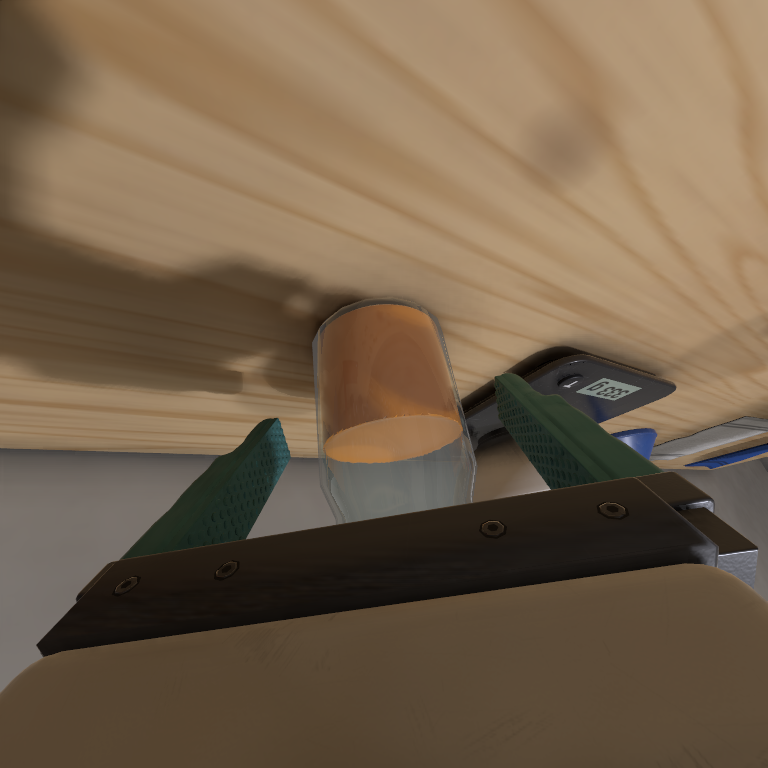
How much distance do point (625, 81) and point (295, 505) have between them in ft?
1.257

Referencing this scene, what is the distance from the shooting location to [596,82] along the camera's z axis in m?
0.110

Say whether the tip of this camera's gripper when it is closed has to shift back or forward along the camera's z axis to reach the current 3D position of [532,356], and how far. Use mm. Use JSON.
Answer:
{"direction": "forward", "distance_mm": 77}

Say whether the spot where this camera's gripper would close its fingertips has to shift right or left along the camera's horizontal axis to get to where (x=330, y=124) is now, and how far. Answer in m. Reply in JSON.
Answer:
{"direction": "left", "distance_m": 0.019}

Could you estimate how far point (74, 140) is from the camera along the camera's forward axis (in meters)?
0.104

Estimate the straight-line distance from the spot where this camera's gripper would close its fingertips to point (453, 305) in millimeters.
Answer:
72

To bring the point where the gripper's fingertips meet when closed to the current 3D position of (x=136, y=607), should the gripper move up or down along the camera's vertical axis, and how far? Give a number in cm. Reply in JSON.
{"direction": "down", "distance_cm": 2.2}

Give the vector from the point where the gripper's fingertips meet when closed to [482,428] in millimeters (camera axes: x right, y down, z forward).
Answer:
(90, 24, 152)

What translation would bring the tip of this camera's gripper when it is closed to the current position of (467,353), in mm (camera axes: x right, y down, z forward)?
(55, -39, 60)

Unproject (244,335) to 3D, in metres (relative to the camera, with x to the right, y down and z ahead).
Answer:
(-0.076, -0.026, 0.195)

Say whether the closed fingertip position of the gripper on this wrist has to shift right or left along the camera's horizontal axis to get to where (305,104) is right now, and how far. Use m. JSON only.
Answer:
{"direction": "left", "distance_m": 0.025}

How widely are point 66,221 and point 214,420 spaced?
18.1cm

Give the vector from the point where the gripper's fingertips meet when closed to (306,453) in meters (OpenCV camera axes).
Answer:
(-0.086, 0.057, 0.202)

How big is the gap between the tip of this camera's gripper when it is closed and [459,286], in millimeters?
77

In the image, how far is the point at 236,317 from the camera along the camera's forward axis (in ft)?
0.594

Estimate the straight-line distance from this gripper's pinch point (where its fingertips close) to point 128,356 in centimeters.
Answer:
14.7

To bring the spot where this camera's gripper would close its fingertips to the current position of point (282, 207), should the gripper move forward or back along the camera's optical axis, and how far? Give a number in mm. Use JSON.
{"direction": "back", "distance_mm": 53}

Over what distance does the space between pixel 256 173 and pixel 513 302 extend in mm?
144

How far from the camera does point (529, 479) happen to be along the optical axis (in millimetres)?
279

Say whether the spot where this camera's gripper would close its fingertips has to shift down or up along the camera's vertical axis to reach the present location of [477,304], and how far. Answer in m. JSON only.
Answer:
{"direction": "up", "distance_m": 0.062}
